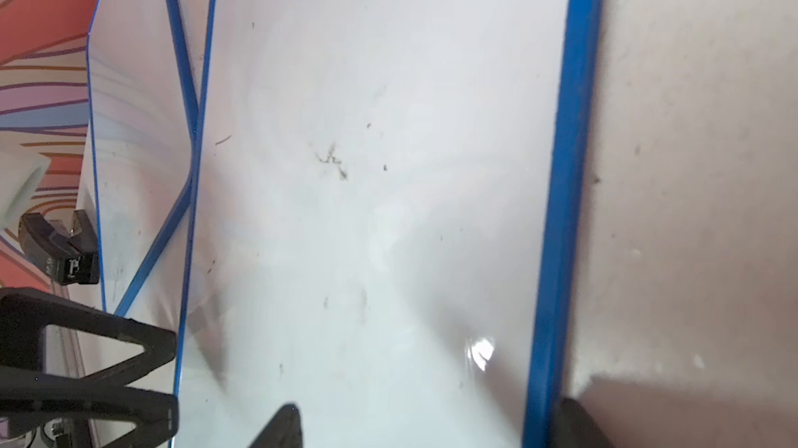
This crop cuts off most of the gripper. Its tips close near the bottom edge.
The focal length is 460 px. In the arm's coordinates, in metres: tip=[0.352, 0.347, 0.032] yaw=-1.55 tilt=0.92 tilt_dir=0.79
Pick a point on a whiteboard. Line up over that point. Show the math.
Whiteboard: at (407, 10)
Going straight down, the gripper lands at: (436, 428)
Error right in the picture ≈ -0.029 m
Error up in the picture ≈ 0.102 m
Picture right, in the arm's axes = (cos(yaw), sin(yaw)) = (cos(-1.55), sin(-1.55)) = (0.021, -1.000)
Picture up, in the arm's axes = (-sin(yaw), cos(yaw)) = (1.000, 0.021)
Move = error right · picture right + error up · picture up = -0.029 · (0.021, -1.000) + 0.102 · (1.000, 0.021) = (0.101, 0.031) m
Target = tip + move = (0.352, 0.347) + (0.101, 0.031) = (0.453, 0.378) m
Length of the move = √(0.101² + 0.031²) = 0.106 m
Lined up already (within 0.02 m)? 0.106 ≥ 0.02, so no
